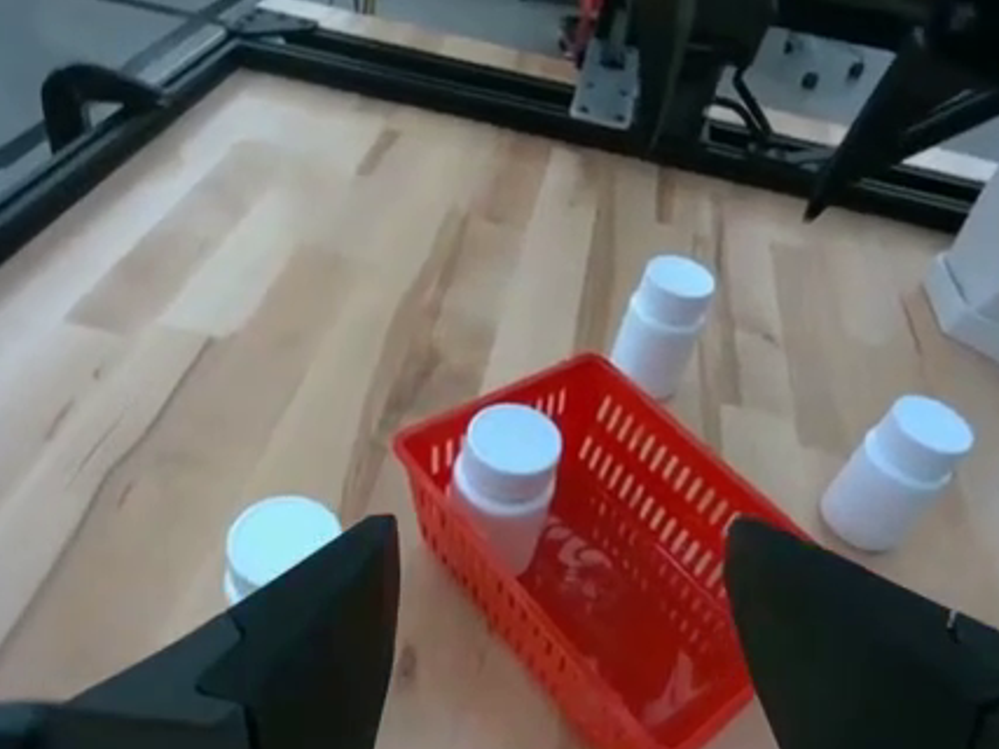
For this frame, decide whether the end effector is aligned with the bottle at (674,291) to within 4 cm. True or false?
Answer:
False.
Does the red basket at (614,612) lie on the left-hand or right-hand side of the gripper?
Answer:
Right, I think.
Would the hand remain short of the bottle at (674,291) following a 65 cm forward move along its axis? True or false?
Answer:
False.
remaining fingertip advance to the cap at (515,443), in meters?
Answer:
0.163 m.
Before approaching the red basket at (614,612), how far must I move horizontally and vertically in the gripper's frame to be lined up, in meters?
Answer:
It's 0.038 m to the right and 0.131 m down.
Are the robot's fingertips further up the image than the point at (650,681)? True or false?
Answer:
True.
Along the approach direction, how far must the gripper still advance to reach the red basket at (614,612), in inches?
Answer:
It's 6.9 in.
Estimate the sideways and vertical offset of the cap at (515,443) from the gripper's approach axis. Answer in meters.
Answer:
The in-plane displacement from the gripper axis to the cap at (515,443) amounts to 0.004 m to the left and 0.050 m down.
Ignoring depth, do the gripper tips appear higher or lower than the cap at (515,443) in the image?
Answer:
The gripper tips are lower in the image.
